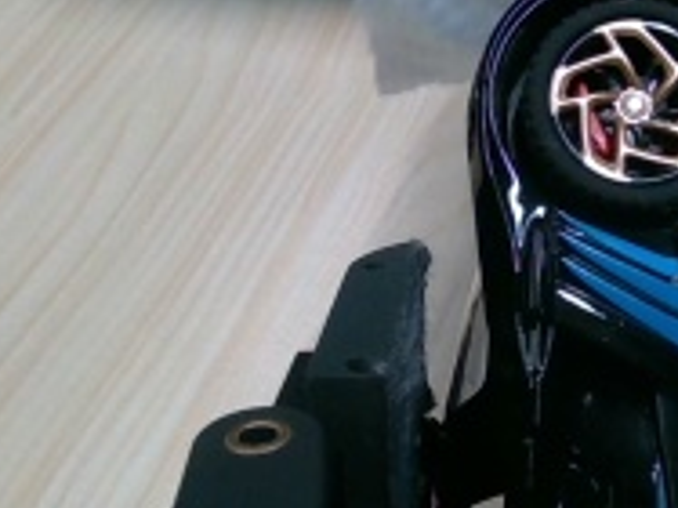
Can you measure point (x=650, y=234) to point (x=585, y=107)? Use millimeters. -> 16 millimeters
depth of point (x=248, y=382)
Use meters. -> 0.231 meters
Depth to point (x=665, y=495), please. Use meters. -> 0.068 meters
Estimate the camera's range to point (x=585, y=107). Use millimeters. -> 84 millimeters
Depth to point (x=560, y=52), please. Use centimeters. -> 8.5 centimeters
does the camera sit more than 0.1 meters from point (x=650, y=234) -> nope
